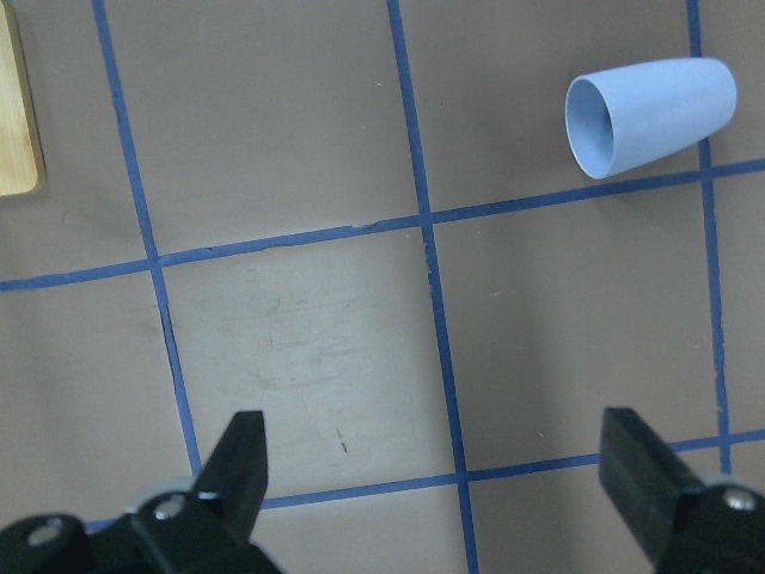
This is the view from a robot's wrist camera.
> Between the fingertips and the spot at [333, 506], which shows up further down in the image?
The spot at [333, 506]
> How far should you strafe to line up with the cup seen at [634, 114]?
Right by 0.15 m
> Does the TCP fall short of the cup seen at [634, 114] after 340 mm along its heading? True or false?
False
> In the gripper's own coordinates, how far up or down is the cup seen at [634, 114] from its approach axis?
Up by 0.11 m
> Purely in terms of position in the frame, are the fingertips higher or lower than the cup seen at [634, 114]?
Lower
